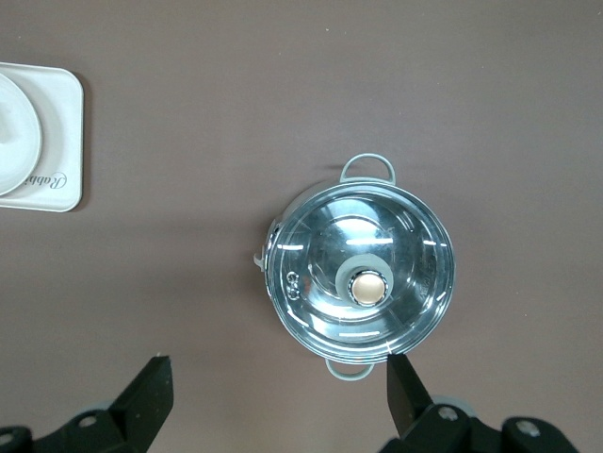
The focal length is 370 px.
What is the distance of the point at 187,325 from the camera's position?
2.023 feet

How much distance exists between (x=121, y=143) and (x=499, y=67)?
1.985ft

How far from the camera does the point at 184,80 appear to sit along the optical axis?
1.843 ft

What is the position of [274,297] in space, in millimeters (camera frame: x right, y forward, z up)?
(-40, 494, -94)

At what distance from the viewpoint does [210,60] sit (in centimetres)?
55.8

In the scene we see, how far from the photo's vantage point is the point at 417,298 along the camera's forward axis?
0.519 m

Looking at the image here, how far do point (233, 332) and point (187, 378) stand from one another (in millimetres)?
118

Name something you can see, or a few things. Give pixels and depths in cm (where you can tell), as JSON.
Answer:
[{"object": "pot", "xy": [340, 298]}, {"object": "tray", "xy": [61, 142], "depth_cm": 56.6}]

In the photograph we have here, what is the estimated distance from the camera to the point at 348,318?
562mm

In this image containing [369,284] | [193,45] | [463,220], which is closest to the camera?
[369,284]

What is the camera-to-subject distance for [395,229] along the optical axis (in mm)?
552

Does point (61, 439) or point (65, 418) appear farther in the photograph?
point (65, 418)

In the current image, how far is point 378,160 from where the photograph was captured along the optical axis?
58.1cm

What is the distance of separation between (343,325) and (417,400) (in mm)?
449

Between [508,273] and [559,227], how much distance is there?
0.110 metres

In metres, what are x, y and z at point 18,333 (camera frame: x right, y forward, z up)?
(-0.486, 0.615, -0.180)

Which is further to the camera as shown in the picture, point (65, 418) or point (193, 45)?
point (65, 418)

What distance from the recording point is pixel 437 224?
19.11 inches
